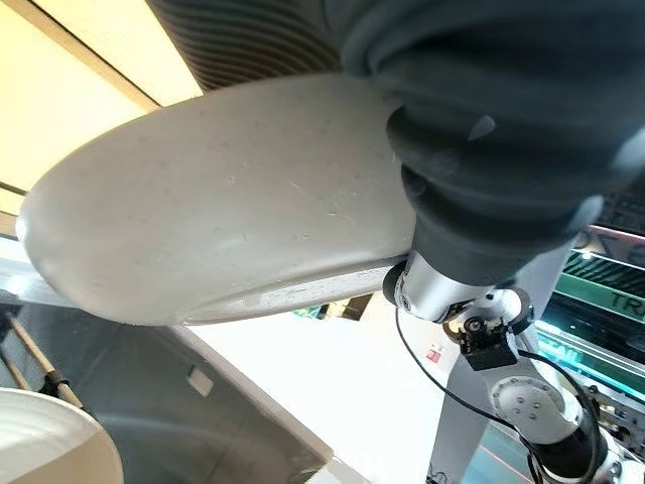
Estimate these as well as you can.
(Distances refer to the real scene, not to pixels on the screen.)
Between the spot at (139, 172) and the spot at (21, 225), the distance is 5.9 cm.
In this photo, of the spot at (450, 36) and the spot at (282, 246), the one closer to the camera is the spot at (450, 36).
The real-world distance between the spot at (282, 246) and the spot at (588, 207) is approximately 7.8 cm.
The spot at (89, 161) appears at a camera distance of 7.3 cm.
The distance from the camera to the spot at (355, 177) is 9.0 cm.
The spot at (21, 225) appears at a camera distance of 9.8 cm.
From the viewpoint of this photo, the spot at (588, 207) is 6.6 cm away.
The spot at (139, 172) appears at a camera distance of 7.2 cm.
